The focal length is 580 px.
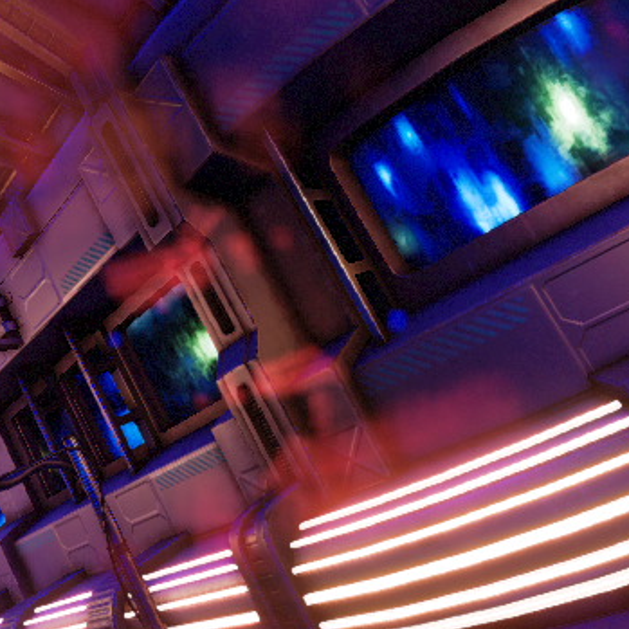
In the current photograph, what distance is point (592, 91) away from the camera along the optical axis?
3.92 metres

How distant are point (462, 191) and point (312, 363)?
1497 mm

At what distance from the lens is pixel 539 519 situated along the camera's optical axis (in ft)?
8.47

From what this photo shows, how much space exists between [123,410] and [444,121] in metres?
4.15

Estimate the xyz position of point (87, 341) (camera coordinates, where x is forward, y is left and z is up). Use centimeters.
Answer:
(573, 238, -29)

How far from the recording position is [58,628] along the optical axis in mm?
4515

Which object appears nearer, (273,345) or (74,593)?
(273,345)

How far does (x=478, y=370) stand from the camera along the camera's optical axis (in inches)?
129

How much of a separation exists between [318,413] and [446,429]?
75 centimetres

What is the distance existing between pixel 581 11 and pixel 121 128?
9.98 feet

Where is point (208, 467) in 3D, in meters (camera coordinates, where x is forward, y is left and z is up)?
(4.38, 0.85, -1.20)

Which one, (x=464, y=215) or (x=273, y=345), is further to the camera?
(x=464, y=215)

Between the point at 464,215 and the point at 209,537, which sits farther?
the point at 209,537

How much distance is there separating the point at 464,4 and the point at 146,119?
2.08 m

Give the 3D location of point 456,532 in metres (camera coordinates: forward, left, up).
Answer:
(2.69, -0.62, -0.99)

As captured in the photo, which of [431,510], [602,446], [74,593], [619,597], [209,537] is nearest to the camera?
[602,446]

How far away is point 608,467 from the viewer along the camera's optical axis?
252cm

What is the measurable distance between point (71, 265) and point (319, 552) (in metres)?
3.24

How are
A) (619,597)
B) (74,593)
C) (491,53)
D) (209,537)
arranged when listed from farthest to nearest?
(74,593)
(209,537)
(491,53)
(619,597)

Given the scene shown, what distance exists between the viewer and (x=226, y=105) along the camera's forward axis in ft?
12.1

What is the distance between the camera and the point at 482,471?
9.15 feet

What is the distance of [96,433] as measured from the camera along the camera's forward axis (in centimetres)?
615

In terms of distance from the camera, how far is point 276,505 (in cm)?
324
